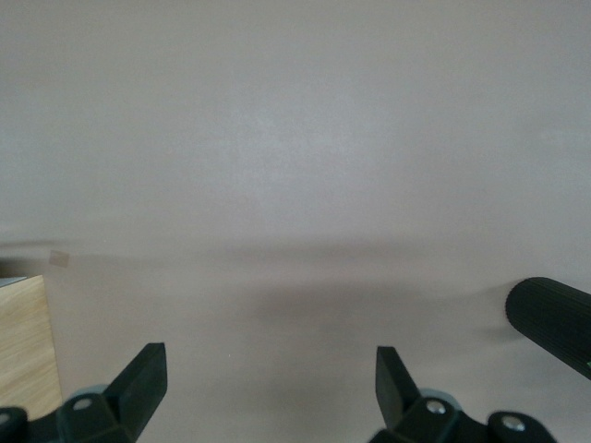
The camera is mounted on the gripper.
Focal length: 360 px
- Guess how far the spot at x=235, y=90 is from the lens. Report lengths in cm.
- 52.3 centimeters.
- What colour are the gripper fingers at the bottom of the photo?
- Black.
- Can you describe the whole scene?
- The view is mostly a plain, pale greyish surface with soft shadows and a faint sheen. Two dark gripper fingers reach in from the bottom edge, with part of a light wood-grained object at the left. A dark, ridged object with a rounded end comes in from the right.
- what is distance of the spot at x=368, y=183 to the camera
Report lengths in cm.
- 53.5 centimeters.
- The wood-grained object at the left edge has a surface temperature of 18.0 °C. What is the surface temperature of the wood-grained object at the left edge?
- Its surface temperature is 18.0 °C.
- How far from the camera would you say the spot seen at x=23, y=332 is in cm?
- 52.1 centimeters.
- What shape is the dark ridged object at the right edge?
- It looks like a cylinder with a rounded end.
